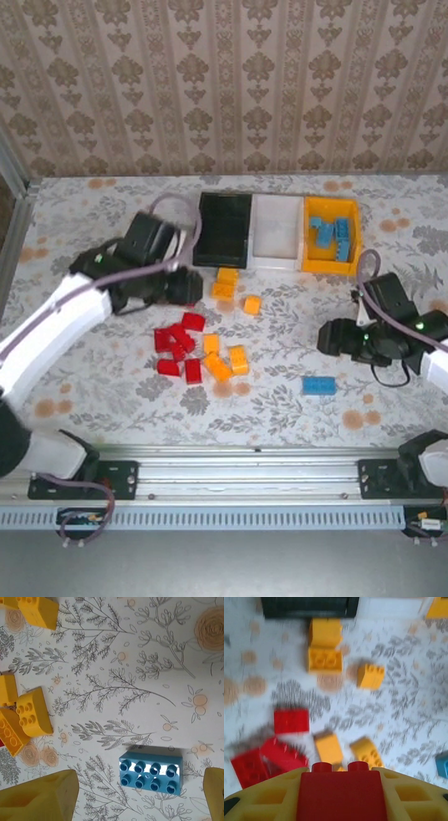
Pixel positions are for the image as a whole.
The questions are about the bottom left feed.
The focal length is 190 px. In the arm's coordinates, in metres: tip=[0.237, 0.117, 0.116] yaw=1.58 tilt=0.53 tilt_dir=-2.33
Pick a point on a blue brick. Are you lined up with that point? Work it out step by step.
Blue brick: at (150, 772)
Where the gripper would land: (179, 732)
Error right in the image ≈ -0.023 m
Error up in the image ≈ -0.036 m
Image right, in the arm's axes = (cos(yaw), sin(yaw)) = (cos(1.58), sin(1.58)) = (-0.009, 1.000)
Image up, in the arm's axes = (-sin(yaw), cos(yaw)) = (-1.000, -0.009)
Move = error right × image right + error up × image up = -0.023 × (-0.009, 1.000) + (-0.036) × (-1.000, -0.009) = (0.036, -0.023) m
Target = tip + move = (0.237, 0.117) + (0.036, -0.023) = (0.273, 0.094) m
Distance to move = √(0.036² + (-0.023)²) = 0.043 m
Lined up (within 0.02 m)? 0.043 ≥ 0.02, so no
